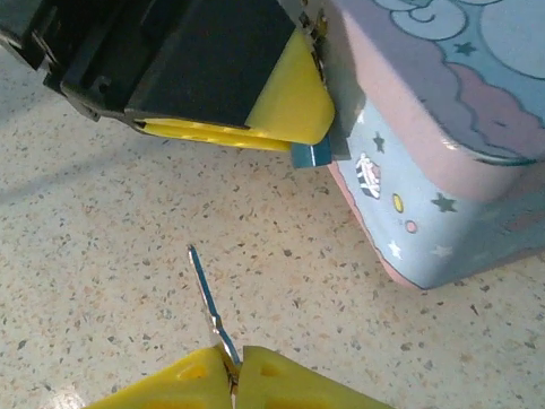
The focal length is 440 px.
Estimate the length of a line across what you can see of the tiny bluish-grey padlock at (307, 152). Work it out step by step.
Physical size ≈ 1.7 cm
Edges: (290, 155), (331, 149)
Size in pixels = √((331 - 290)² + (155 - 149)²) = 41 px
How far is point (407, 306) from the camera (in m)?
0.18
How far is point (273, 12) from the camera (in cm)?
13.7
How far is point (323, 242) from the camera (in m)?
0.20
